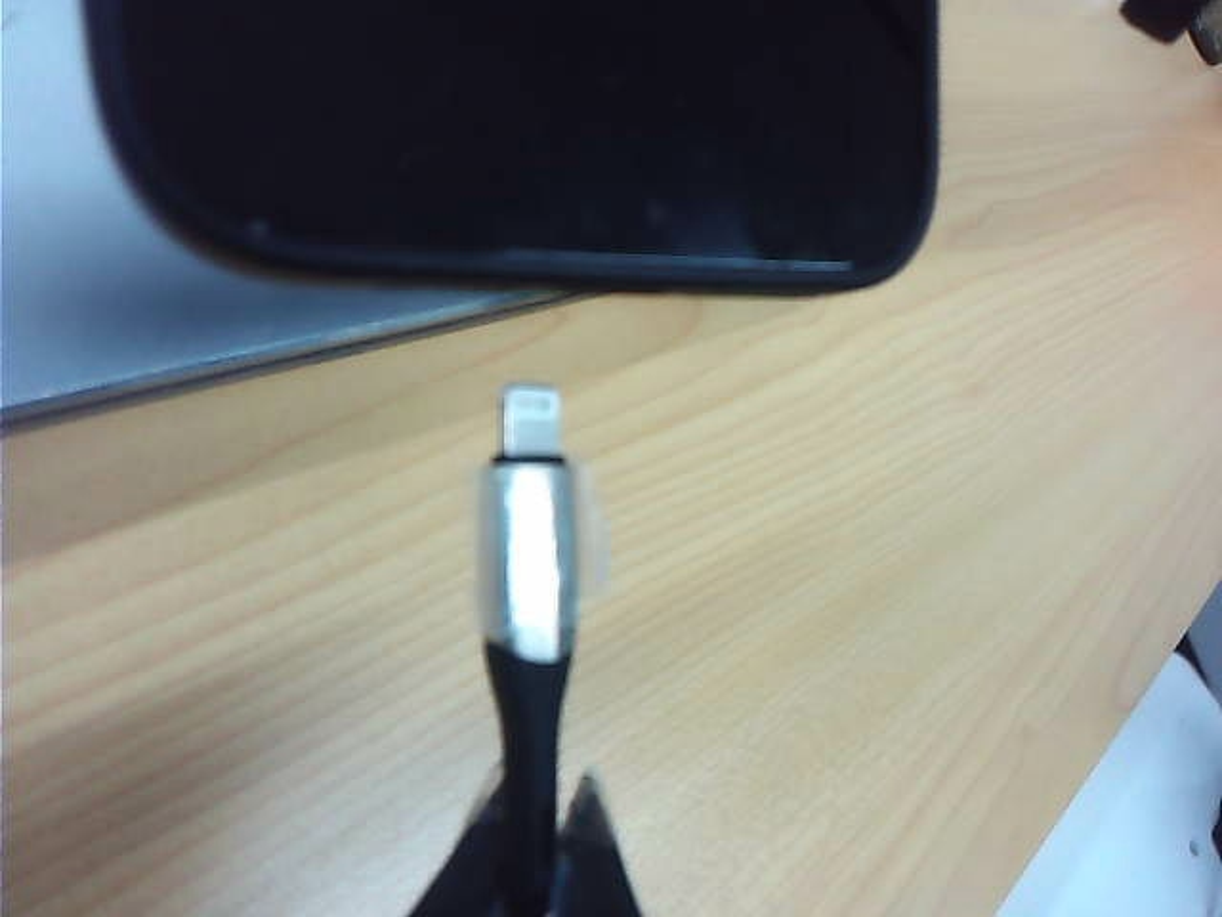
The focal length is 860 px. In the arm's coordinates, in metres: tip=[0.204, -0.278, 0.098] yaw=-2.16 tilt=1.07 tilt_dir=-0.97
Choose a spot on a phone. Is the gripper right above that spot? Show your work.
Phone: pixel (518, 134)
Where the gripper would land: (330, 828)
Gap right in the picture ≈ -0.030 m, ignoring height (the point only appears right of the landing spot because of the viewpoint)
Gap up in the picture ≈ 0.046 m
Picture right, in the arm's axes = (cos(yaw), sin(yaw)) = (cos(-2.16), sin(-2.16)) = (-0.556, -0.831)
Picture up, in the arm's axes = (-sin(yaw), cos(yaw)) = (0.831, -0.556)
Move = gap right × picture right + gap up × picture up = -0.030 × (-0.556, -0.831) + 0.046 × (0.831, -0.556) = (0.055, -0.001) m
New position = tip + move = (0.204, -0.278) + (0.055, -0.001) = (0.259, -0.279) m
Length of the move = √(0.055² + (-0.001)²) = 0.055 m
Lined up (within 0.02 m)? 0.055 ≥ 0.02, so no
